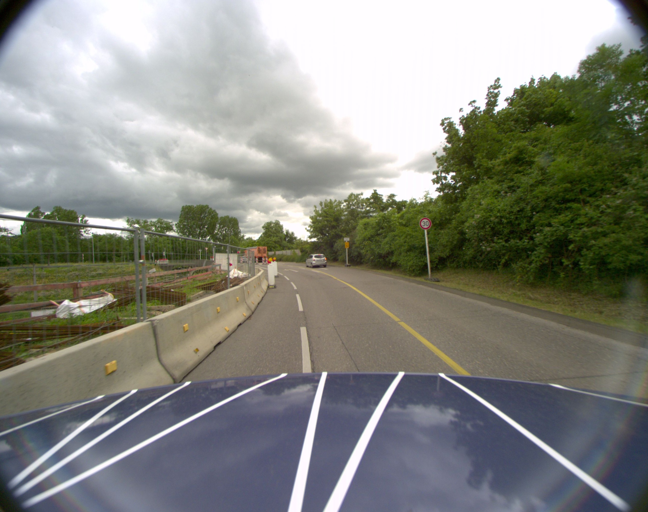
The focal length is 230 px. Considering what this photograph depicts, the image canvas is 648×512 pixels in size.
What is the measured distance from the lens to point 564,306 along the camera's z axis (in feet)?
19.2

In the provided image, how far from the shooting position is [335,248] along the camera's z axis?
96.6ft

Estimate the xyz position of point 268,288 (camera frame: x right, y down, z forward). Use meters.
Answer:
(-2.87, 1.53, 11.52)

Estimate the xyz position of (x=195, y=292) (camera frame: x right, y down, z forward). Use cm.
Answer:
(-572, 148, 1001)

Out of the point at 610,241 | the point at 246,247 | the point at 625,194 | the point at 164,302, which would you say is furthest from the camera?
the point at 246,247

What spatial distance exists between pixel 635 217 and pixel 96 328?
1240 cm

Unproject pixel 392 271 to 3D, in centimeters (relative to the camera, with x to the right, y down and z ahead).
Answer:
(505, 100, 1721)

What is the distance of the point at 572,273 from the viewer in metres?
6.79

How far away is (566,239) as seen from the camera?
592 centimetres

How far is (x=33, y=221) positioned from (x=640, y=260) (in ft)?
368

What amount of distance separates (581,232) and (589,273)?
1.20 meters

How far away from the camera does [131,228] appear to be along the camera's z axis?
255ft

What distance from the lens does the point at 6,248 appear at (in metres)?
53.1

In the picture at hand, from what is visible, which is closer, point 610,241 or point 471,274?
point 610,241

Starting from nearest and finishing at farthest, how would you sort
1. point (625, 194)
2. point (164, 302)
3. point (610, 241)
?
1. point (610, 241)
2. point (625, 194)
3. point (164, 302)

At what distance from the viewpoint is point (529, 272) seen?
22.8ft

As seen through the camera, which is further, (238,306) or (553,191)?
(553,191)

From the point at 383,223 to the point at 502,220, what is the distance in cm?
1033

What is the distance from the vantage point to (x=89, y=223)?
255ft

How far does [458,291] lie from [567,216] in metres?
3.73

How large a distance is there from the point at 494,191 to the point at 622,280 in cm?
433

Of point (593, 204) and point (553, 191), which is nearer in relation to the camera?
point (593, 204)

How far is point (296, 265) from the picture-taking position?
1386 inches
